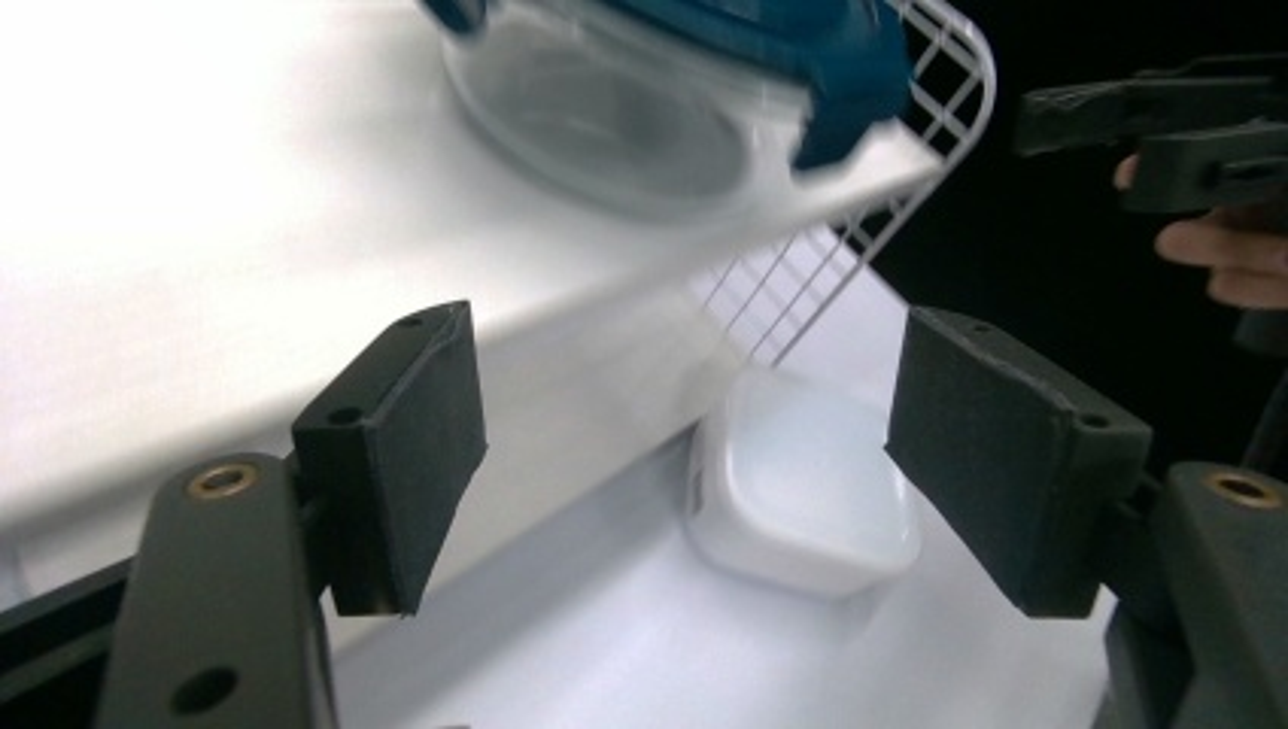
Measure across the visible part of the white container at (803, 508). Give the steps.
Real size ≈ 11.8 cm
Edge pixels: (781, 581), (838, 392)
Size in the image = √((838 - 781)² + (581 - 392)²) = 197 px
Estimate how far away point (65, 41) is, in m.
0.164
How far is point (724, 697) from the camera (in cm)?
33.5
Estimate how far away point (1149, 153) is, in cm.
20.3
